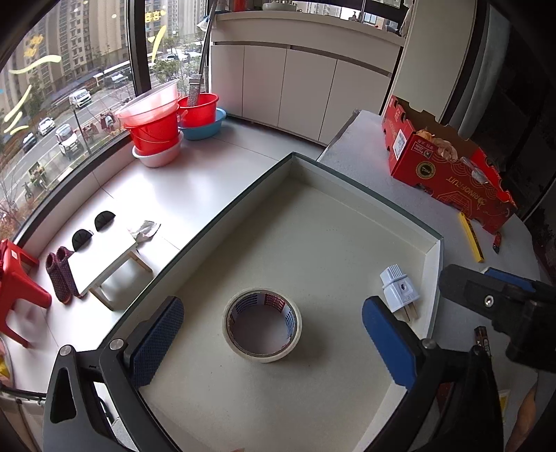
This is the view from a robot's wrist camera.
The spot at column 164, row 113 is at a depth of 83.9 cm.
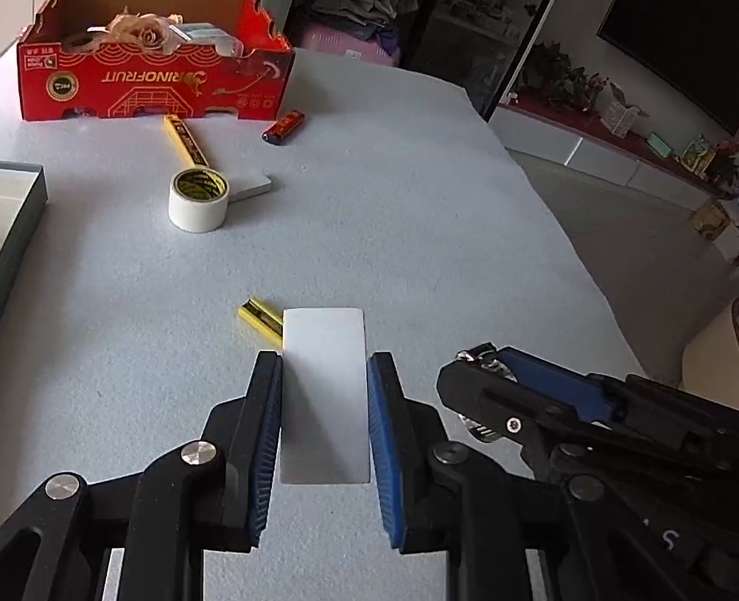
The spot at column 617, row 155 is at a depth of 208.4 cm.
